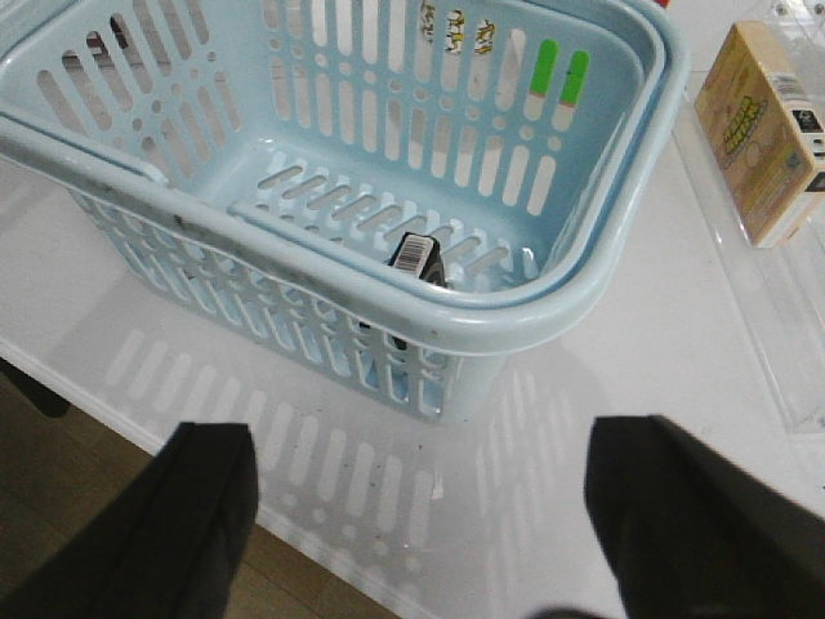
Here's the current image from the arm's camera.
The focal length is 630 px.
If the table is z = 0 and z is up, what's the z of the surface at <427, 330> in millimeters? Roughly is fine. Its height is 179 mm.
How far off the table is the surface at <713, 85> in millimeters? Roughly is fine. It's 40 mm up.
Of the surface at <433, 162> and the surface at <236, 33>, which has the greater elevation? The surface at <236, 33> is higher.
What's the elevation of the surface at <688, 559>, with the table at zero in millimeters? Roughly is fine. Its height is 291 mm.
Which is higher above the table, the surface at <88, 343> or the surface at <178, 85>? The surface at <178, 85> is higher.
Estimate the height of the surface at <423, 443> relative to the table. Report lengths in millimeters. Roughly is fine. It's 0 mm up.
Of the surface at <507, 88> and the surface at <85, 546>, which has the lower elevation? It's the surface at <507, 88>.
